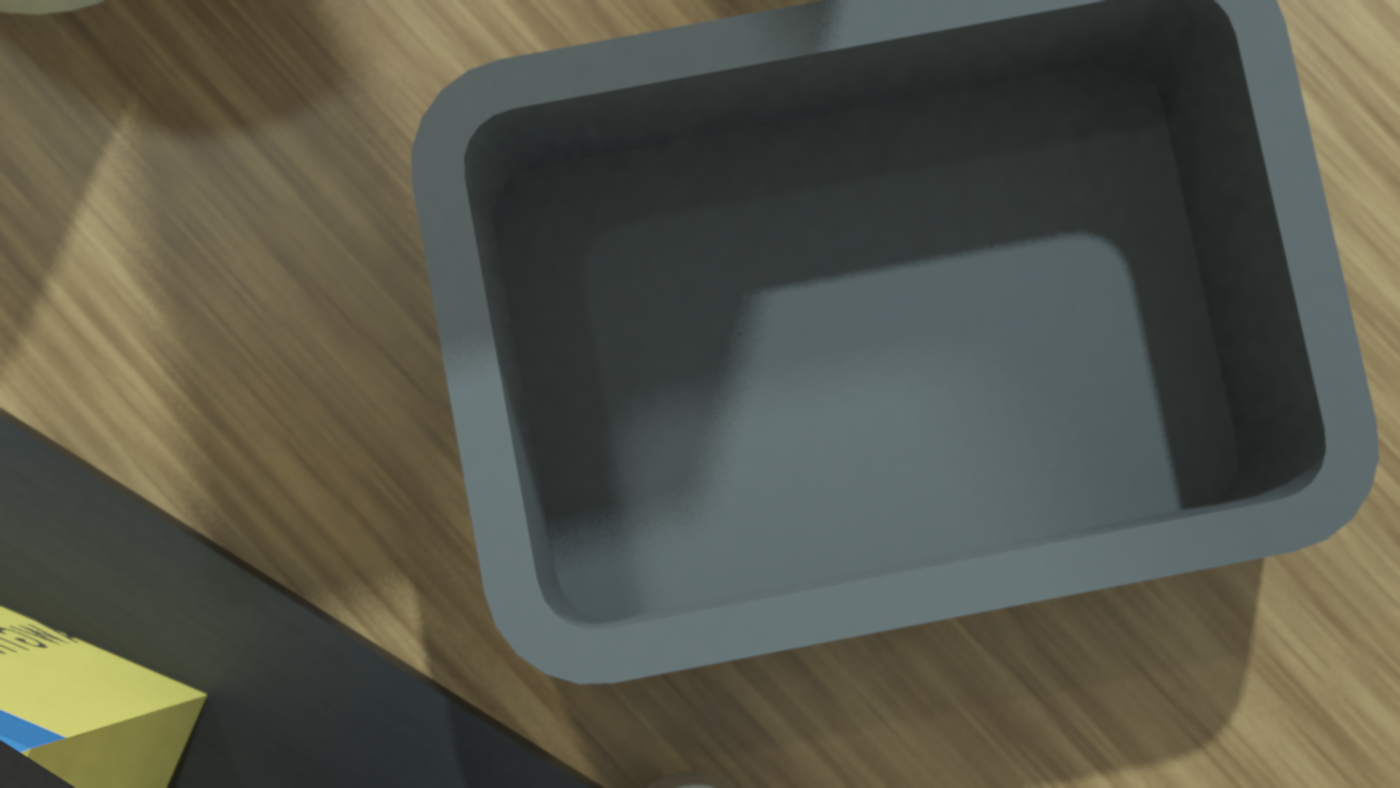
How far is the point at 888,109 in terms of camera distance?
0.854 feet

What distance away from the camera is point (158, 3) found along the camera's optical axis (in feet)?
0.865

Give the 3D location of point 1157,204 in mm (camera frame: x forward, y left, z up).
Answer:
(259, -71, 29)

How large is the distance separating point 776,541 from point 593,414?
34 millimetres

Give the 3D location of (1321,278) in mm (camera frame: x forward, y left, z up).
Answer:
(223, -83, 15)

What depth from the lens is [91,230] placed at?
26.0 cm

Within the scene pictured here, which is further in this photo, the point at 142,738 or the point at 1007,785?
the point at 1007,785

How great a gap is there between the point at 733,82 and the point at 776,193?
0.030m

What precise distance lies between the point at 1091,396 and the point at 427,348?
0.102 m

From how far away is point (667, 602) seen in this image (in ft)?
0.829

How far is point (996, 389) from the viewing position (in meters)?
0.256

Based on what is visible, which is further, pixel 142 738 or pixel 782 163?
pixel 782 163

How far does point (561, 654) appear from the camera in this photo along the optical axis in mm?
217

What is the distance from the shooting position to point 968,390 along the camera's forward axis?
0.256 meters

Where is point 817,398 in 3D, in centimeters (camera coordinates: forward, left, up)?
(25.6, -1.8, -0.1)

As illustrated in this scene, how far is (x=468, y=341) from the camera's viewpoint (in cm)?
22.1

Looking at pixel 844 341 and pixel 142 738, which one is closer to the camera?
pixel 142 738

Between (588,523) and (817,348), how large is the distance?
44 mm

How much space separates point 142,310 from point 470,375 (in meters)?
0.069

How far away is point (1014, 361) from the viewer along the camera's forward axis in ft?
0.843

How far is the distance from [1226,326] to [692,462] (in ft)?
0.272
